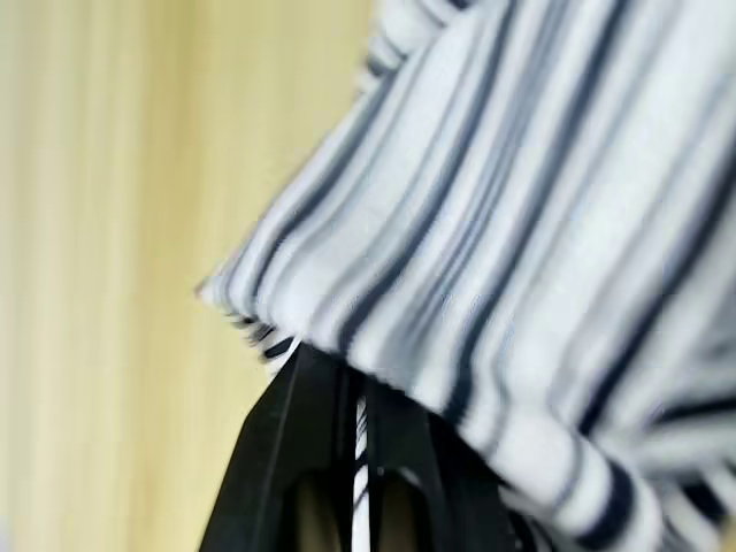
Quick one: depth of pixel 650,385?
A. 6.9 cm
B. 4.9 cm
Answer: A. 6.9 cm
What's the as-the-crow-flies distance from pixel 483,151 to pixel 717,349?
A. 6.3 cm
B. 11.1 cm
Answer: A. 6.3 cm
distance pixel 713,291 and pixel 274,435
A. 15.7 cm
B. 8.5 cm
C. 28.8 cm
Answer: B. 8.5 cm
